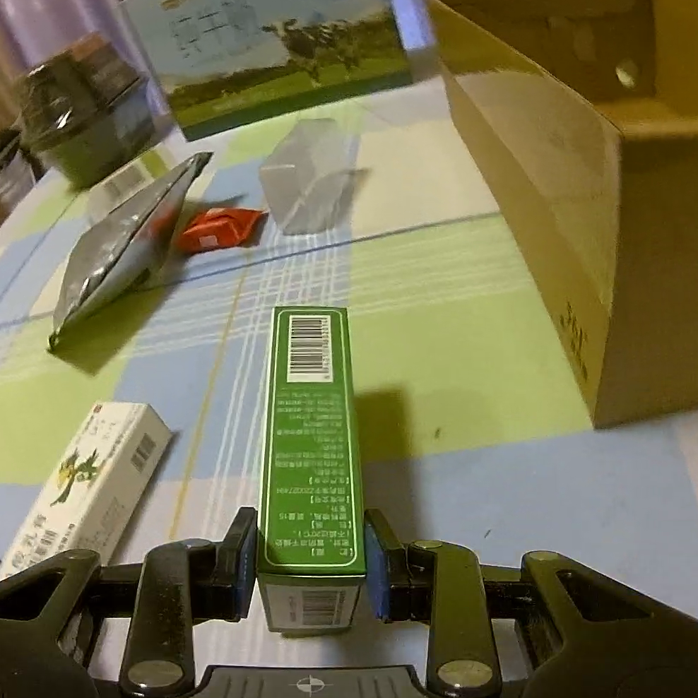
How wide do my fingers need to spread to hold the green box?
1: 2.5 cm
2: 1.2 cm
1
